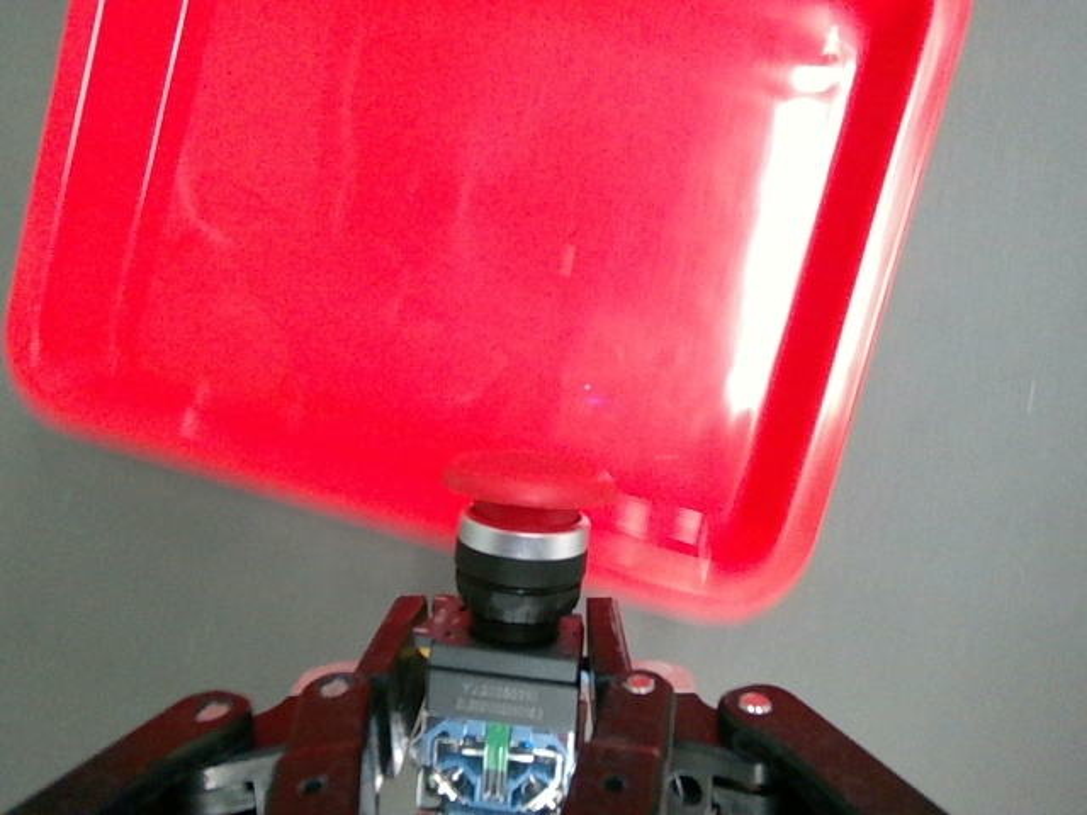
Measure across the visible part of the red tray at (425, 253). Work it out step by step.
Actual size ~ 33.3 cm
Opposite edges: (54, 83), (879, 324)
Apparent size = sqrt((879 - 54)**2 + (324 - 83)**2) = 859 px
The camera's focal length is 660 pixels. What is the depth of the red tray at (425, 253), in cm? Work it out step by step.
Depth = focal length * actual size / apparent size = 660 * 33.3 / 859 = 25.6 cm
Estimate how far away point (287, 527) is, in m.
0.291
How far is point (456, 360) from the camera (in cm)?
27.9
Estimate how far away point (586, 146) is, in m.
0.270
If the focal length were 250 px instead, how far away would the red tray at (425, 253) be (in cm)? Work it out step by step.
Depth = focal length * actual size / apparent size = 250 * 33.3 / 859 = 9.7 cm
